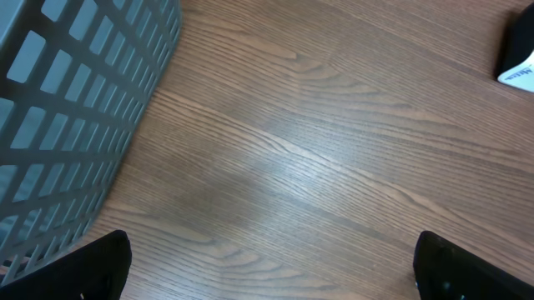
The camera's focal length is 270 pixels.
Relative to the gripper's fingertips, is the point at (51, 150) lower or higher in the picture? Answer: higher
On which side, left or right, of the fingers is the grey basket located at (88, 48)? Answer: left
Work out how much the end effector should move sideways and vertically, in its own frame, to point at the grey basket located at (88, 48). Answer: 4.7 inches to the left, 2.2 inches up
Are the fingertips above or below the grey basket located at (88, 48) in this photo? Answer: below
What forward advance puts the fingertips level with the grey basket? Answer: 4.7 inches
